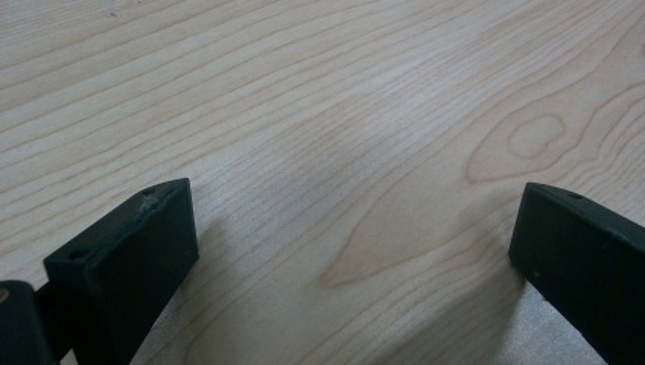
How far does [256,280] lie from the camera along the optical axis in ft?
0.307

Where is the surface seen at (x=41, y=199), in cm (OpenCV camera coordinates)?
(-8.9, 0.5, 10.4)

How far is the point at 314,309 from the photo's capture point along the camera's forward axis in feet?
0.296

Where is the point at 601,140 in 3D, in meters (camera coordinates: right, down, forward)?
(0.097, -0.015, 0.113)

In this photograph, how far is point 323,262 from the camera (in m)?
0.096

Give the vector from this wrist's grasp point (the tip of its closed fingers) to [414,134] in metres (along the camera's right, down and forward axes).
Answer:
(0.022, -0.024, 0.001)

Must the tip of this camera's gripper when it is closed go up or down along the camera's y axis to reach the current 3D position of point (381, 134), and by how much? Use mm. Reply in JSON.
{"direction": "up", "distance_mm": 24}

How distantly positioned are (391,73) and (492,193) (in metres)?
0.057

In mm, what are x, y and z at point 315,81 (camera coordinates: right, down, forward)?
(-3, -38, 124)

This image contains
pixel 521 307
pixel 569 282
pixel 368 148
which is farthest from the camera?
pixel 368 148

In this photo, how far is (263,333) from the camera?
8.8cm

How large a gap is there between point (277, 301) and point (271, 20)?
0.366 ft

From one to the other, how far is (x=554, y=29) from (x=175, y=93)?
0.154m

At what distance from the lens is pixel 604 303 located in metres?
0.062

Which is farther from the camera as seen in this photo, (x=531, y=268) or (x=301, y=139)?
(x=301, y=139)

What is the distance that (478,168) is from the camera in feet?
0.356

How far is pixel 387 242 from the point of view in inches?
3.87

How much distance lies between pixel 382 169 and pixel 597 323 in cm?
6.4

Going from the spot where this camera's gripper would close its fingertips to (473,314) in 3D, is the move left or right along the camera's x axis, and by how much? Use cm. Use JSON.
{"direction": "right", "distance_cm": 3.2}

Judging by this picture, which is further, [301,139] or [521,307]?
[301,139]

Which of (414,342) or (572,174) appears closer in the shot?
(414,342)

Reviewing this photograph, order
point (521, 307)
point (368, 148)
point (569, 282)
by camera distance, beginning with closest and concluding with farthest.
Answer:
point (569, 282) → point (521, 307) → point (368, 148)

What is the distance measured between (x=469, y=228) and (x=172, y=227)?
0.083m

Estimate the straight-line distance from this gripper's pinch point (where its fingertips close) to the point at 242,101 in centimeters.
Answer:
5.4

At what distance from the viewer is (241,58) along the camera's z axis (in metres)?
0.129

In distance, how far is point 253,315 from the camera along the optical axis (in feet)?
0.294

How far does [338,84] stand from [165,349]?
0.330 ft
